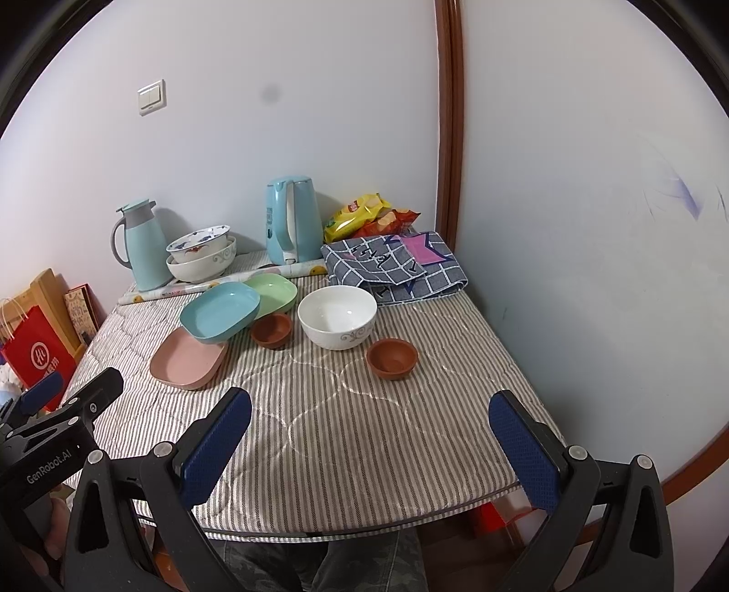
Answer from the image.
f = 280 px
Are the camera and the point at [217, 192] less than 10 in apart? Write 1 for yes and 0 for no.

0

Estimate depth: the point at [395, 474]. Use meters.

It's roughly 0.28 m from the lens.

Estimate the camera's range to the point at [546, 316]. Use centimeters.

That's 47 cm.

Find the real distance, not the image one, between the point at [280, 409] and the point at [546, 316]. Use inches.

Looks like 19 in.

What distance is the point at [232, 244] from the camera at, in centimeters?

Approximately 61 cm.

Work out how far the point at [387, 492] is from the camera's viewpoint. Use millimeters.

259 mm.

